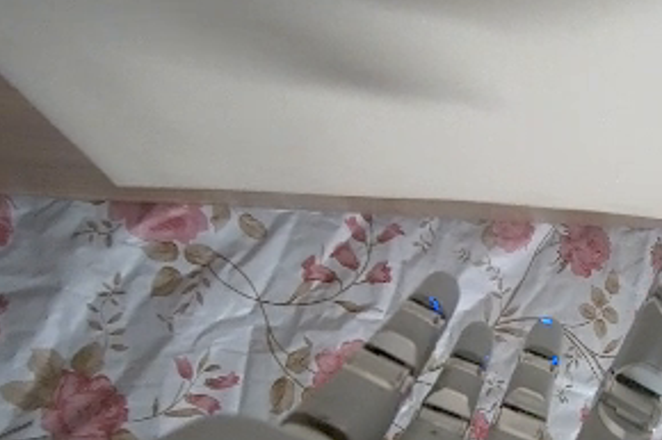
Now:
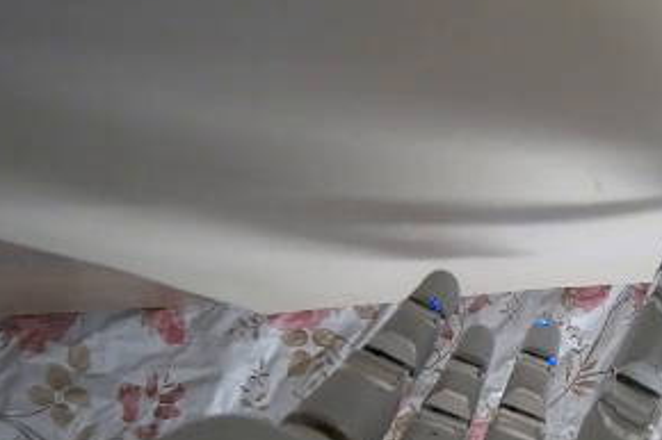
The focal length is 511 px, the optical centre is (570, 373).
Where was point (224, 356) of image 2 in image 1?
[66, 264]
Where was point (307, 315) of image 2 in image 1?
[178, 224]
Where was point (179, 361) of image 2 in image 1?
[0, 266]
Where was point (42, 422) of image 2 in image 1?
out of view
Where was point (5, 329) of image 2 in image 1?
out of view
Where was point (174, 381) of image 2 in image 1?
out of view
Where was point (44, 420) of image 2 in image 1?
out of view
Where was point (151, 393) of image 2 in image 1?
out of view
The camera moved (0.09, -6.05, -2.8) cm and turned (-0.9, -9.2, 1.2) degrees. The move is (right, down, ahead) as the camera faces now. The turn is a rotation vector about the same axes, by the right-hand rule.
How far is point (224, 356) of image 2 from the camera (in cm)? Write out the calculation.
In image 1: (66, 264)
Lens distortion: small, but non-square pixels can throw off triangulation
Depth ≈ 47.3 cm
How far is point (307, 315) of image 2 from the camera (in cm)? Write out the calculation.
In image 1: (178, 224)
Lens distortion: small, but non-square pixels can throw off triangulation
Depth ≈ 48.9 cm
